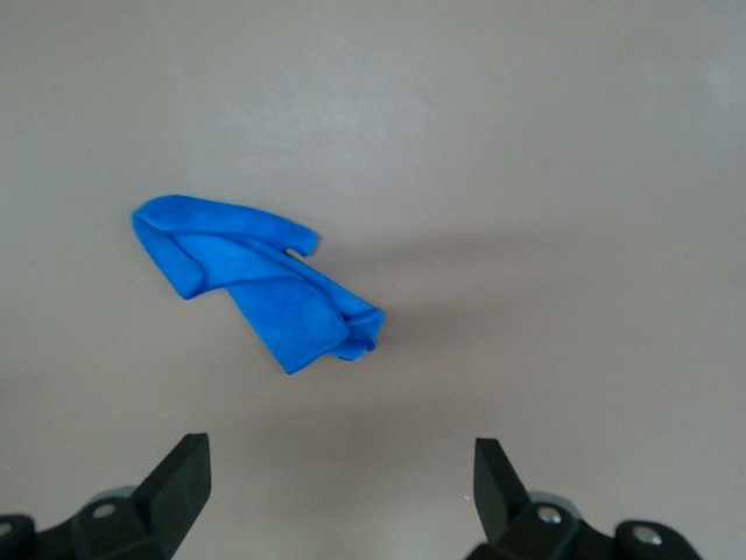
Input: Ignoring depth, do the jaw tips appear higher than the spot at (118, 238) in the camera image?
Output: no
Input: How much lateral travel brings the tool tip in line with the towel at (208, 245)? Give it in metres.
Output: 0.162 m left
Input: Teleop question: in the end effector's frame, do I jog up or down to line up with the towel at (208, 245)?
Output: up
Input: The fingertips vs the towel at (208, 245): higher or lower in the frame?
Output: lower
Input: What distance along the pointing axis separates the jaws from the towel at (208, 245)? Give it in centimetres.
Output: 31.8 cm
